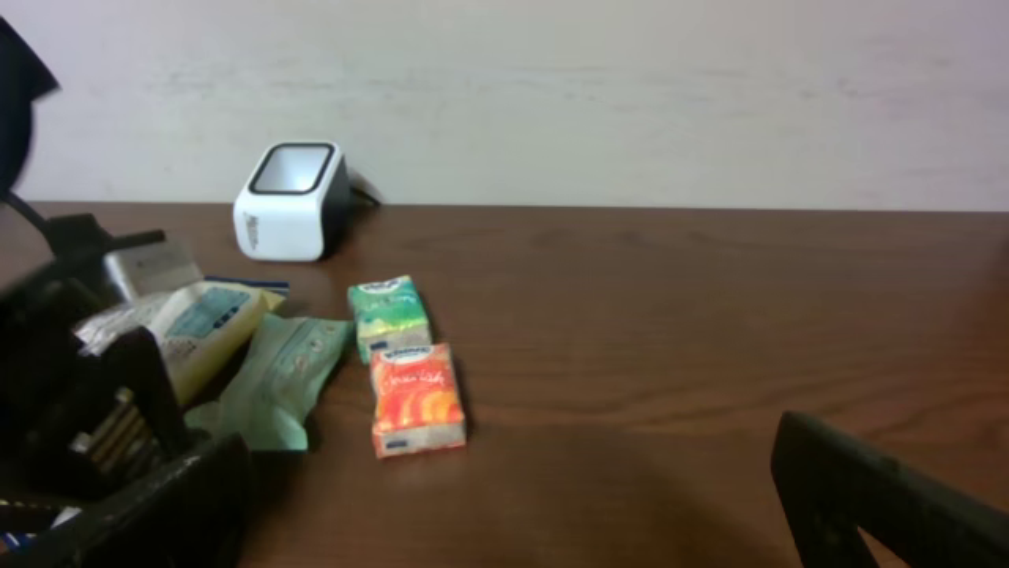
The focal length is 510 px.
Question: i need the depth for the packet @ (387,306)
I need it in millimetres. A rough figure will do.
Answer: About 382 mm.

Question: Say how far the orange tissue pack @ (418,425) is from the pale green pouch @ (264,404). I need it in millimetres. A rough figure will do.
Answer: About 90 mm.

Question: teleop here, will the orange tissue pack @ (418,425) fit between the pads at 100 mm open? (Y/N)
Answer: Y.

